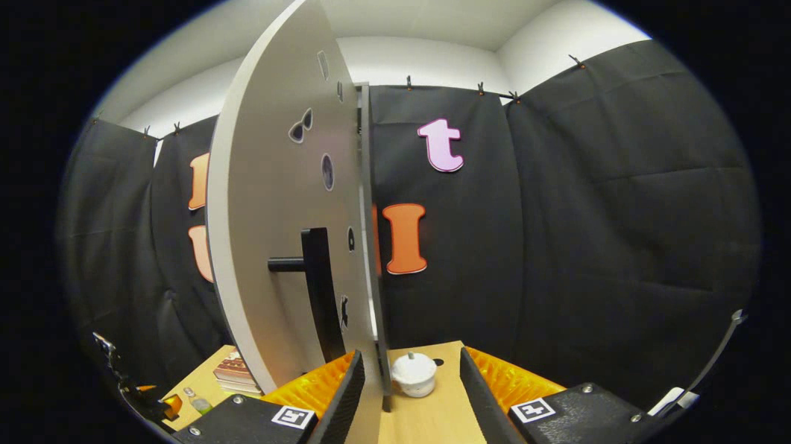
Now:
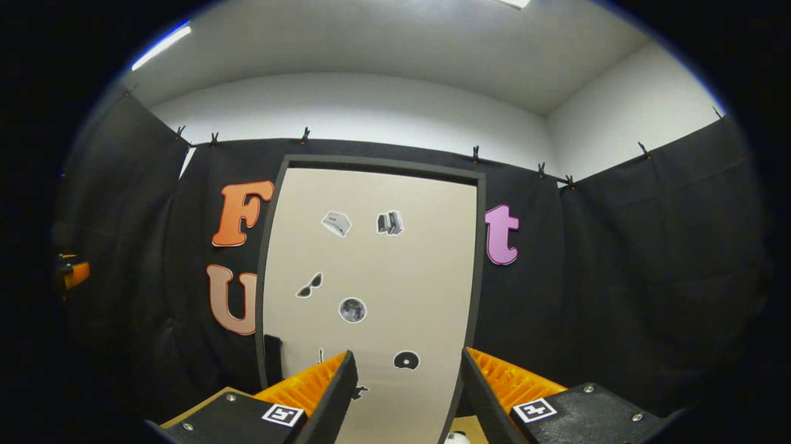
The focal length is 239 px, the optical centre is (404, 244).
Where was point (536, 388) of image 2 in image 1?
on the gripper
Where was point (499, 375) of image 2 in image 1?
on the gripper
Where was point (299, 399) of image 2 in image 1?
on the gripper
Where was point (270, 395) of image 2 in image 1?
on the gripper
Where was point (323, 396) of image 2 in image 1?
on the gripper
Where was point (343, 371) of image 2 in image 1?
on the gripper
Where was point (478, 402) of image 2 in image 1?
on the gripper
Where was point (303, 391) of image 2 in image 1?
on the gripper
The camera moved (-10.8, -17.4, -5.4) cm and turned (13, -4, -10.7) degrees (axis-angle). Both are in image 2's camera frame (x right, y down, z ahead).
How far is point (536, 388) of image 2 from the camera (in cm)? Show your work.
In image 1: it moves with the camera, so can't triangulate
Depth ≈ 8.1 cm
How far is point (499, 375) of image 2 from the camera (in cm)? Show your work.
In image 1: it moves with the camera, so can't triangulate
Depth ≈ 10.3 cm
